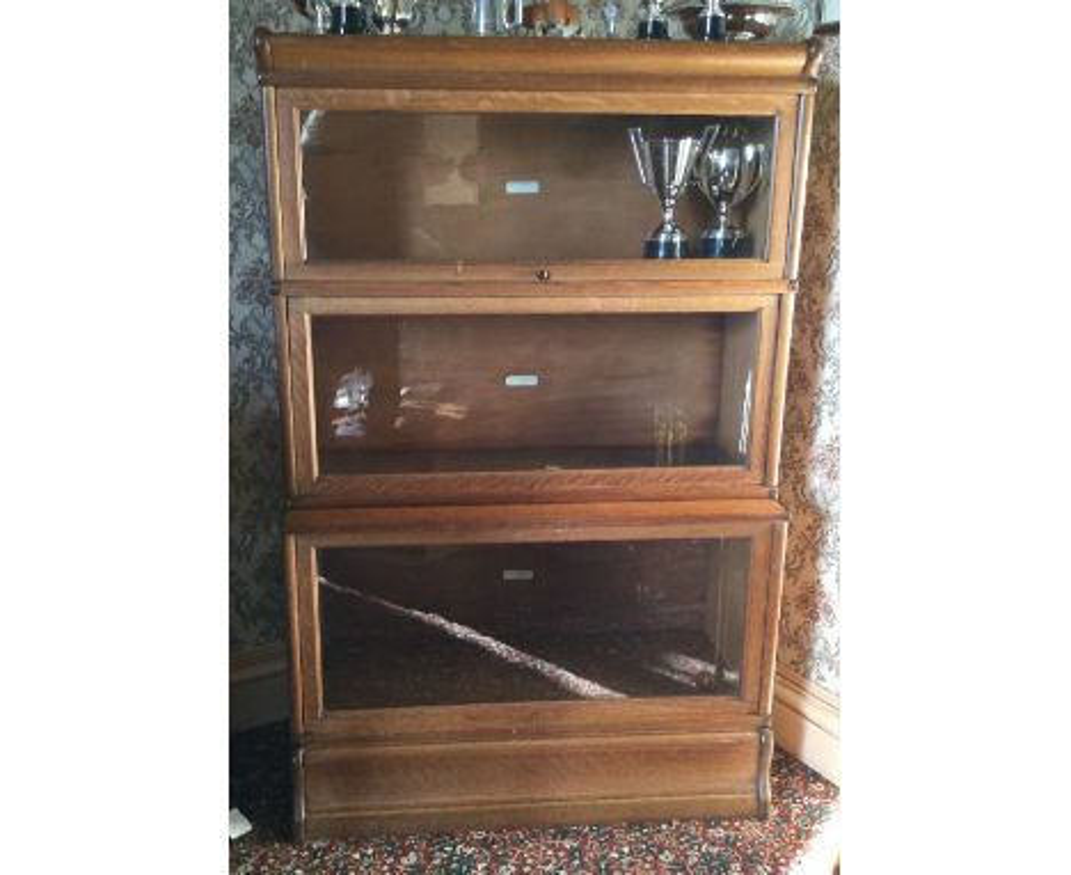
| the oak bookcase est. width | 0.82 m |
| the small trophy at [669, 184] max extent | 0.20 m |
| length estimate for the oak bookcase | 1.30 m |
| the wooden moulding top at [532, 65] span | 0.86 m |
